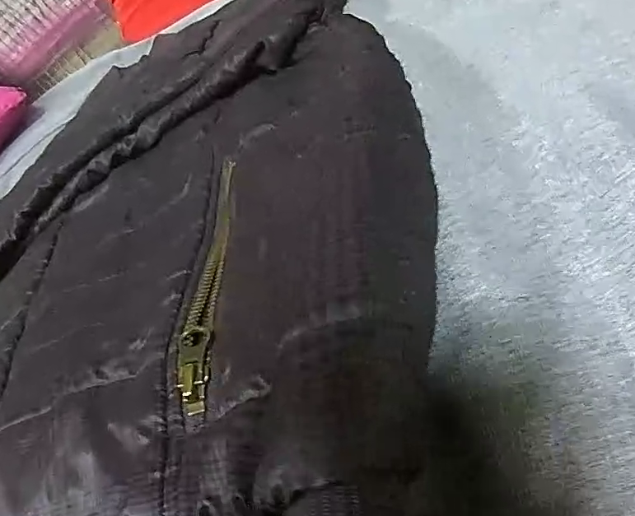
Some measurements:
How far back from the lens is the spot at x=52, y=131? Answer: 60.5 cm
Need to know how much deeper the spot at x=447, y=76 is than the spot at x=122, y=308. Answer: 3.4 cm
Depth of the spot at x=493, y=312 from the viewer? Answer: 14.9 cm
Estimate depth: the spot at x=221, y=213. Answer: 21.3 cm
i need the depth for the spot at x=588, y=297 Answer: 13.6 cm
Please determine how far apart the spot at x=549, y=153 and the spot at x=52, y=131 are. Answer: 62.7 cm
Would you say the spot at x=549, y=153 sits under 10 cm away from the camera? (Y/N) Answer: N
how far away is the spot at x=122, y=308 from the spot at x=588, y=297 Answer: 18.3 cm
